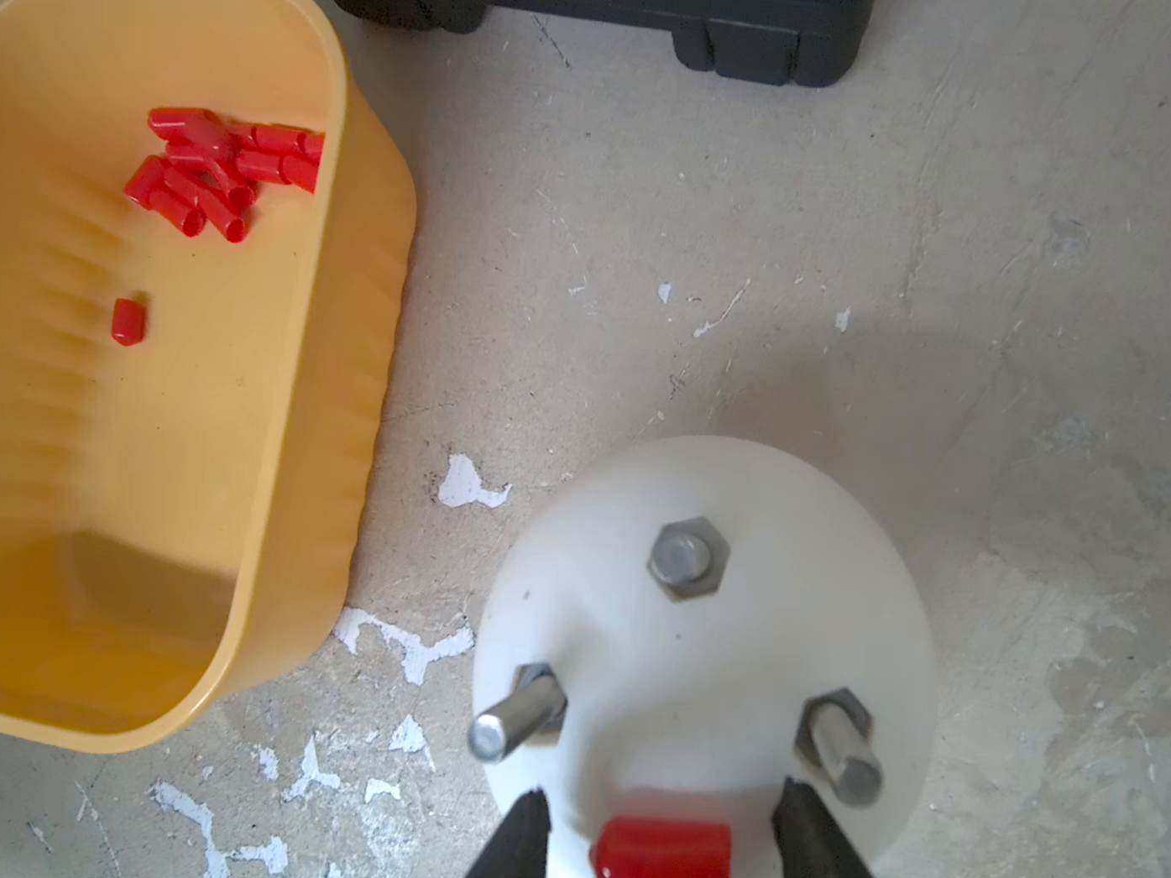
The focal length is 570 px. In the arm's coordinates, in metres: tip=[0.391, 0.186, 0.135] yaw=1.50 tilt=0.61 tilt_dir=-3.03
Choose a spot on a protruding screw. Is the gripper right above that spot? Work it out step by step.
Protruding screw: at (534, 704)
Going straight down, the gripper lands at: (666, 824)
Offset right in the image ~ -0.023 m
Offset up in the image ~ 0.018 m
Image right, in the arm's axes = (cos(yaw), sin(yaw)) = (cos(1.50), sin(1.50)) = (0.071, 0.997)
Image up, in the arm's axes = (-sin(yaw), cos(yaw)) = (-0.997, 0.071)
Move = offset right * image right + offset up * image up = -0.023 * (0.071, 0.997) + 0.018 * (-0.997, 0.071) = (-0.020, -0.022) m
New position = tip + move = (0.391, 0.186) + (-0.020, -0.022) = (0.371, 0.164) m
Length of the move = sqrt((-0.020)**2 + (-0.022)**2) = 0.030 m
Lined up (within 0.02 m)? 0.030 >= 0.02, so no
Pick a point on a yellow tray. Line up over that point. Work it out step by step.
Yellow tray: at (114, 501)
Going straight down, the gripper lands at: (666, 824)
Offset right in the image ~ -0.264 m
Offset up in the image ~ 0.071 m
Image right, in the arm's axes = (cos(yaw), sin(yaw)) = (cos(1.50), sin(1.50)) = (0.071, 0.997)
Image up, in the arm's axes = (-sin(yaw), cos(yaw)) = (-0.997, 0.071)
Move = offset right * image right + offset up * image up = -0.264 * (0.071, 0.997) + 0.071 * (-0.997, 0.071) = (-0.090, -0.258) m
New position = tip + move = (0.391, 0.186) + (-0.090, -0.258) = (0.301, -0.072) m
Length of the move = sqrt((-0.090)**2 + (-0.258)**2) = 0.273 m
Lined up already (within 0.02 m)? 0.273 >= 0.02, so no
